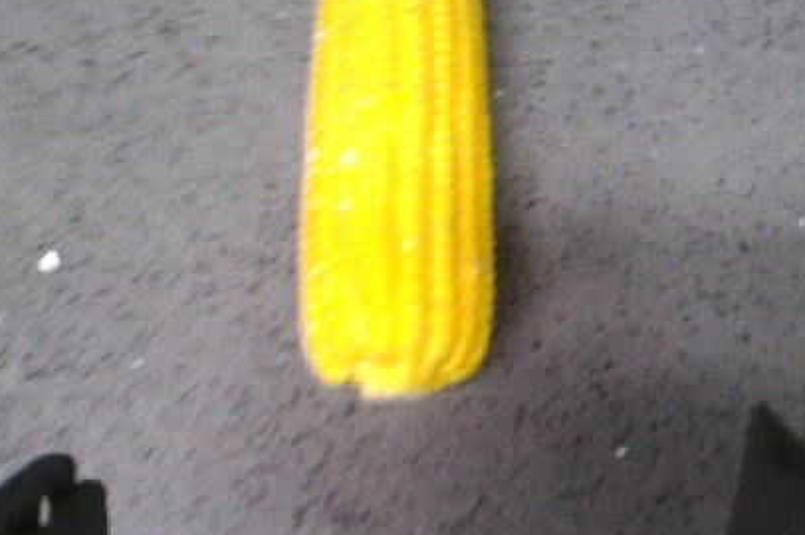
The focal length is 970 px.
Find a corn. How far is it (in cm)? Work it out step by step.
Location: (395, 195)
Edges: (310, 98), (486, 98)
Size in pixels = 486 - 310 = 176 px
Actual size ≈ 4.8 cm
Distance from the camera = focal length · actual size / size in pixels = 970 · 4.8 / 176 = 26.5 cm
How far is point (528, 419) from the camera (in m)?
0.278
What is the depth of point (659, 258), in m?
0.291
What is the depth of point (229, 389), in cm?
27.9
